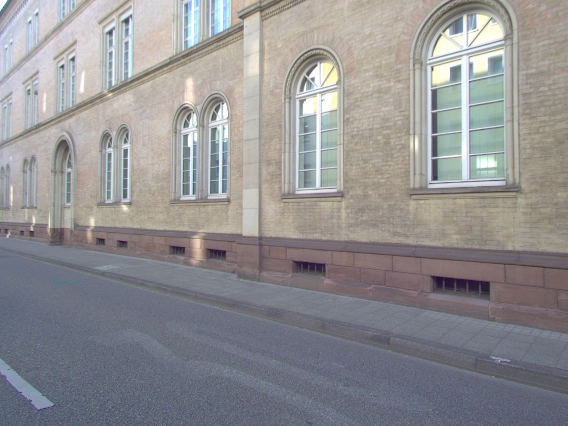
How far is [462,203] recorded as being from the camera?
5946 millimetres

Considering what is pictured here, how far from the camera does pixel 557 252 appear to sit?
16.9ft

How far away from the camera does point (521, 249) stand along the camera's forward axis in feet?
17.8

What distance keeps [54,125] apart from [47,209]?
4046 mm

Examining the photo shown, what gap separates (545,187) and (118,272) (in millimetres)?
9407

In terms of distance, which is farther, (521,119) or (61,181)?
(61,181)

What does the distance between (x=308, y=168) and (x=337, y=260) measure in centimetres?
197

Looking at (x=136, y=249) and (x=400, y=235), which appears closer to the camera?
(x=400, y=235)

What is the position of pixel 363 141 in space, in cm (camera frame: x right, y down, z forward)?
(140, -123, 712)

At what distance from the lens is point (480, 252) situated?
227 inches

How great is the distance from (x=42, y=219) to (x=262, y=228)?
1658 cm

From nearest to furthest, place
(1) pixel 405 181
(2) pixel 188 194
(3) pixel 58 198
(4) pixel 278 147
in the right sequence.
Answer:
(1) pixel 405 181 → (4) pixel 278 147 → (2) pixel 188 194 → (3) pixel 58 198

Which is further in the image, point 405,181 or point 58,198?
point 58,198

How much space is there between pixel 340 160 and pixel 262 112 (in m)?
2.37

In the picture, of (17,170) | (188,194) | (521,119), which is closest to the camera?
(521,119)

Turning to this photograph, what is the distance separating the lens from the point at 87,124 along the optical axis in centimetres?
1649

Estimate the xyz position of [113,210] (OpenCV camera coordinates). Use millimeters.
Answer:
(-6225, -70, 14714)

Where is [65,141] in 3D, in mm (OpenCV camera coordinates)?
(-9781, -3138, 18018)

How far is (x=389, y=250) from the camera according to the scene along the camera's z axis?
262 inches

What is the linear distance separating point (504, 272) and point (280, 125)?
498cm

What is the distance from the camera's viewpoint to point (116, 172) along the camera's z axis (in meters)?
14.7

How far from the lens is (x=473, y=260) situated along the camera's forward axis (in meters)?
5.75

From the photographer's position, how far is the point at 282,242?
8.41m
